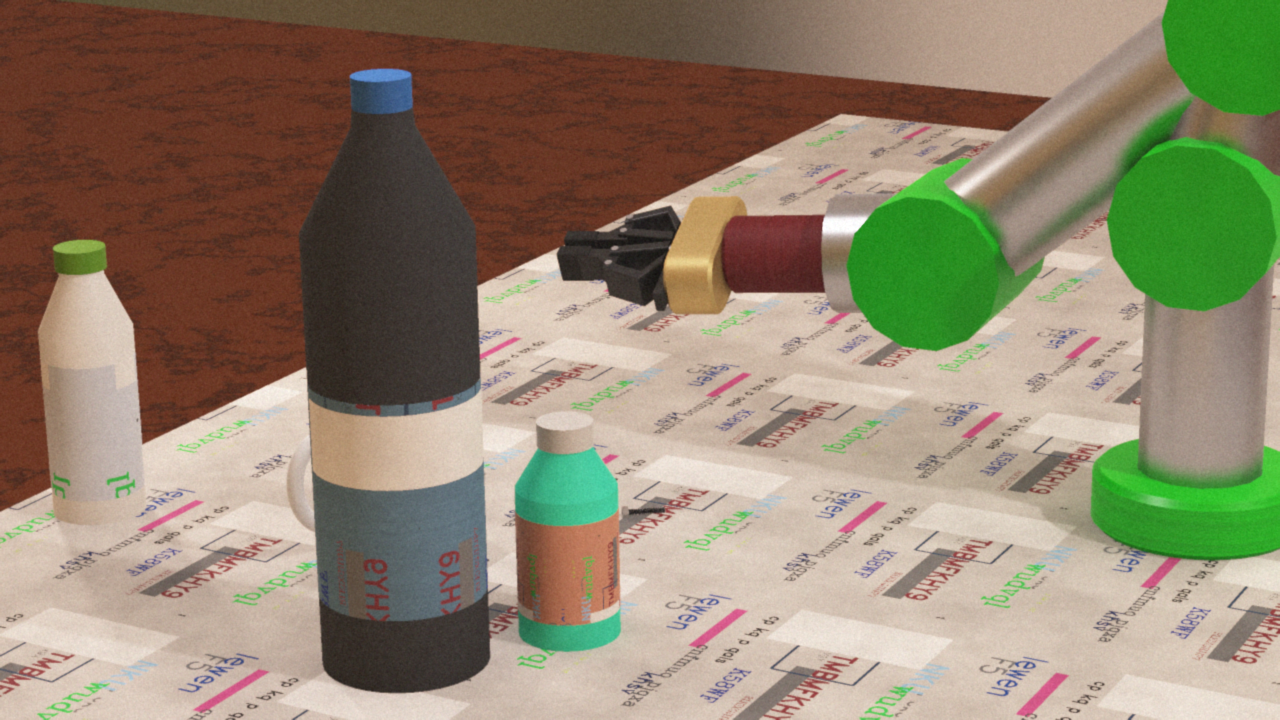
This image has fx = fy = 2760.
Judging from the image, how far is the spot at (x=471, y=265) from the spot at (x=1100, y=227), in meters? Roughly is fine. Leave out the unit.

1.0

Judging from the image, how far is the bottle at (x=567, y=540) from the bolt at (x=638, y=511), in meters? Roughly is fine. Leave out the unit.

0.2

Judging from the image, how far is the spot at (x=1276, y=342) from the spot at (x=91, y=376), in meters? Roughly is fine. Leave out the unit.

0.8

Judging from the image, how far is the spot at (x=1141, y=55) from the spot at (x=299, y=425), in meters? Roughly is fine. Leave out the unit.

0.6

please estimate depth for the bolt at (x=638, y=511)
Give it in meters. Roughly is fine. Leave out the unit.

1.6

Which lies at the greater depth: the spot at (x=471, y=265) or the spot at (x=91, y=376)?

spot at (x=91, y=376)

nearer the camera? the spot at (x=299, y=425) or the spot at (x=1141, y=55)

spot at (x=1141, y=55)

